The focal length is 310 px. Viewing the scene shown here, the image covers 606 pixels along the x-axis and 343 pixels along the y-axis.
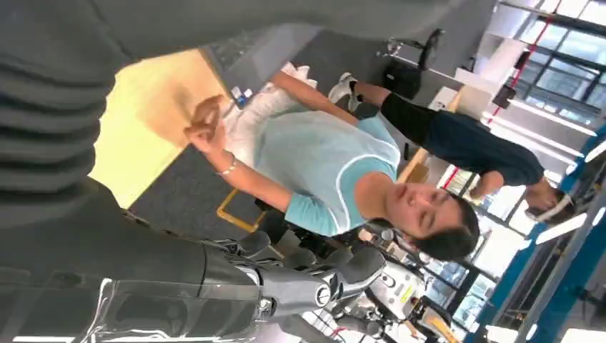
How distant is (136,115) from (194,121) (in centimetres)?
11.0

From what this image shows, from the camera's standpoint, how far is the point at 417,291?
6.270 feet

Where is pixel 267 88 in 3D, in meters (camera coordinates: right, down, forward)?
(-0.113, -0.268, 0.976)

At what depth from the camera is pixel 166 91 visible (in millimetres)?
534

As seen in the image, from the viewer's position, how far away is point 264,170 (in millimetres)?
1042

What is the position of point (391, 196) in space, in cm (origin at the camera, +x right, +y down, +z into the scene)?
(23.0, 6.0, 80.3)

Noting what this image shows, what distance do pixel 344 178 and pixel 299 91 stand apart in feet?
1.076

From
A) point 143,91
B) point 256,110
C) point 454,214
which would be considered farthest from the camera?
point 256,110

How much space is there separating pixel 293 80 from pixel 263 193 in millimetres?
388

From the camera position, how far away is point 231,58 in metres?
0.588

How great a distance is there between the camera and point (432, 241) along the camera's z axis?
73.7 centimetres

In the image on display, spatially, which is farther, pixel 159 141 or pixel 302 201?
pixel 302 201

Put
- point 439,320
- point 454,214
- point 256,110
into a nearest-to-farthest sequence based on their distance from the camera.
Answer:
point 454,214
point 256,110
point 439,320

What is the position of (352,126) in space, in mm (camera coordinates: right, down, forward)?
(154, -147, 970)

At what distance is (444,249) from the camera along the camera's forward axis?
72.9 cm

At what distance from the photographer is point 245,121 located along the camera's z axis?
97.8cm

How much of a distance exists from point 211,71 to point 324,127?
1.471ft

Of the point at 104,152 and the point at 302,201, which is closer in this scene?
the point at 104,152

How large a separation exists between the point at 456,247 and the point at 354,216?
0.279 metres

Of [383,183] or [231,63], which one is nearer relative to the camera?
[231,63]

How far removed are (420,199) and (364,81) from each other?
2.263 metres

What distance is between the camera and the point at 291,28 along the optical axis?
2.183 feet

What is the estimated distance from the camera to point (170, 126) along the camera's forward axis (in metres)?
0.579
